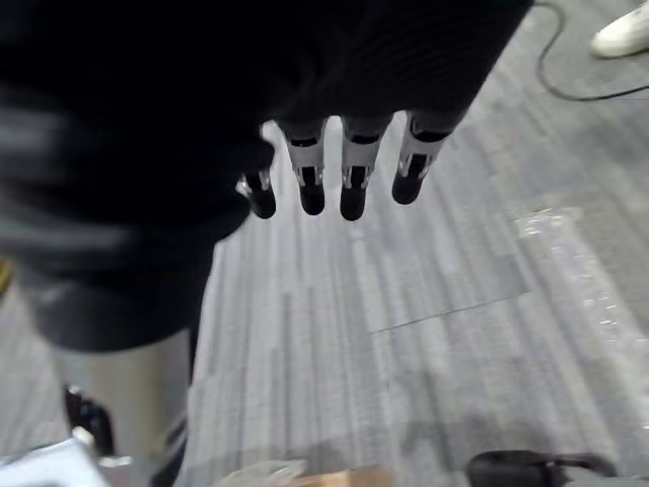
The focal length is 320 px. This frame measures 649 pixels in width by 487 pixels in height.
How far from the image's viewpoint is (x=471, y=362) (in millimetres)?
550

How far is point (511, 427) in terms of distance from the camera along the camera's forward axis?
19.25 inches

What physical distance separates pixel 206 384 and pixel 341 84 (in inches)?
32.05

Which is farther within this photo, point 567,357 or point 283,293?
point 283,293

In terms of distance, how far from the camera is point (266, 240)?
900mm

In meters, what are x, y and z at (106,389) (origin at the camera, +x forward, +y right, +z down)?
(0.109, -0.068, 0.044)

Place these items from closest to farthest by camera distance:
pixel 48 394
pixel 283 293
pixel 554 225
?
pixel 554 225, pixel 283 293, pixel 48 394

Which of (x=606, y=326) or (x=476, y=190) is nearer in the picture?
(x=606, y=326)

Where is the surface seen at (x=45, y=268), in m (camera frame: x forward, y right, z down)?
(0.069, -0.056, 0.002)

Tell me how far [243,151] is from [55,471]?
24.1cm

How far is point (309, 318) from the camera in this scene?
0.726m

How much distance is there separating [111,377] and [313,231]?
74.1cm

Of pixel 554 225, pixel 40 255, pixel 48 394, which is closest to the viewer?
pixel 40 255

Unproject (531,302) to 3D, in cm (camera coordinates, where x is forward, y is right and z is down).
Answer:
(55.2, 38.0, 7.5)

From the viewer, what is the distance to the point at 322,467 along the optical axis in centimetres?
57.9

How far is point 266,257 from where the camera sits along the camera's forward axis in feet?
2.863

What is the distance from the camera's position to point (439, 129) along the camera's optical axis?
0.367ft

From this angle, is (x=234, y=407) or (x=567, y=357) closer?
(x=567, y=357)

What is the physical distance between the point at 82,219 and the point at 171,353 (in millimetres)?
65

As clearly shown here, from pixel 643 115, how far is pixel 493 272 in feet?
1.342

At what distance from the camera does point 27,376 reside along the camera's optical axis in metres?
1.090

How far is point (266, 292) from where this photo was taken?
2.681ft

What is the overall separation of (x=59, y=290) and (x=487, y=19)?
0.113 metres
